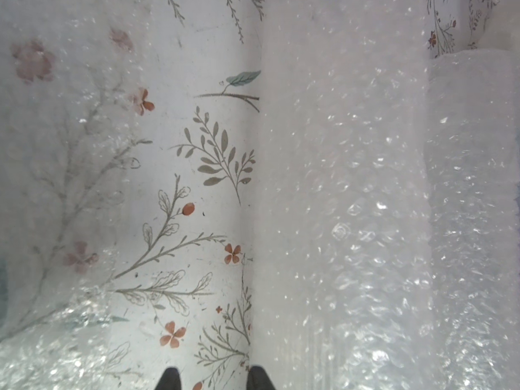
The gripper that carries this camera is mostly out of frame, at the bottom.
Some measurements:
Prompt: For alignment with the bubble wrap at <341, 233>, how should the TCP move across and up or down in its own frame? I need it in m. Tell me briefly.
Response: It's 0.050 meters to the right and 0.032 meters up.

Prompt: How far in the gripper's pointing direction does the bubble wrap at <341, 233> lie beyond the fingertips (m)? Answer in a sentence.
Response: Ignoring sideways offset, the bubble wrap at <341, 233> is ahead of the fingertips along the gripper's axis by 0.038 meters.

